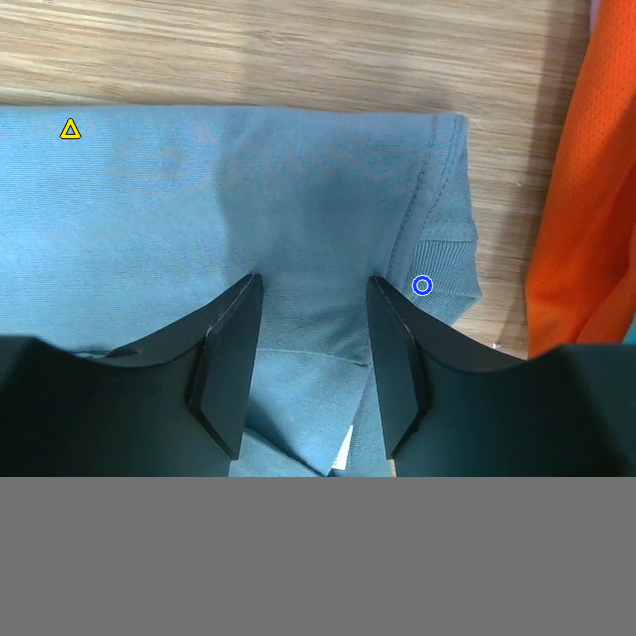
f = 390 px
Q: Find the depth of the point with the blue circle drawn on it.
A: 6.0 inches.
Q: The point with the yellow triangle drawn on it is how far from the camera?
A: 5.2 inches.
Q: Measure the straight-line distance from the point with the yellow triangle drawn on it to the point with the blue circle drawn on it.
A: 5.5 inches.
